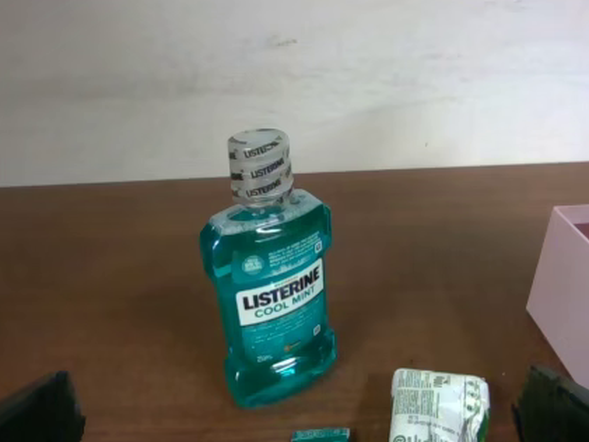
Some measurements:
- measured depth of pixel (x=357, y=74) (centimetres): 56.2
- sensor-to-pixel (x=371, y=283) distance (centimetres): 40.3
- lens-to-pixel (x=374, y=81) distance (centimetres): 56.6
